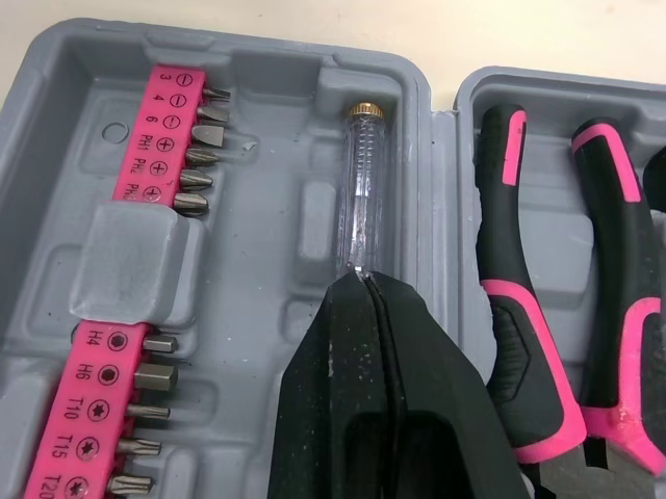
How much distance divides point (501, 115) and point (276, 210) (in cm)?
7.4

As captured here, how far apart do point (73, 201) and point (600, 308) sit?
155 mm

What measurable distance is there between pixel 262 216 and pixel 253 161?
19mm

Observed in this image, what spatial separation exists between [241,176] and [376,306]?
0.207 feet

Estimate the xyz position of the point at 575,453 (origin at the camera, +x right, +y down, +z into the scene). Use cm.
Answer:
(5.6, 4.7, 9.4)

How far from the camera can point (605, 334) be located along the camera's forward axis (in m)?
0.108

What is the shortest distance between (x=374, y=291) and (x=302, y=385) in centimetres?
3.3

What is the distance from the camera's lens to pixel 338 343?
0.213ft

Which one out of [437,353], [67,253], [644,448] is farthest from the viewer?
[67,253]

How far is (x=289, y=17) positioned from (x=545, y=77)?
94mm

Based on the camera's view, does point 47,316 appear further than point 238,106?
No

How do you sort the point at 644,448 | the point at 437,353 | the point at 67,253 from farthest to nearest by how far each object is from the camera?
1. the point at 67,253
2. the point at 644,448
3. the point at 437,353

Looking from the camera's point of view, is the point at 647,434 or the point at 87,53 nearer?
the point at 647,434

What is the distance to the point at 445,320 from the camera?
10.1cm

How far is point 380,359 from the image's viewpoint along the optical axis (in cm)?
6.3

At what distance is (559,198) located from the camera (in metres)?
0.132

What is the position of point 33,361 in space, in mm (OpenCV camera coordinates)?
(-73, 26, 98)

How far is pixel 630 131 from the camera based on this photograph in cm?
13.2

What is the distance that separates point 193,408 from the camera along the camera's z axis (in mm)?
100

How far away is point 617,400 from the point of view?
97 mm

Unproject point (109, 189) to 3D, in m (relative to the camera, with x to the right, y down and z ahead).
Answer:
(-0.066, -0.019, 0.120)

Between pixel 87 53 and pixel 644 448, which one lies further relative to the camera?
pixel 87 53

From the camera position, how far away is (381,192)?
12.0cm
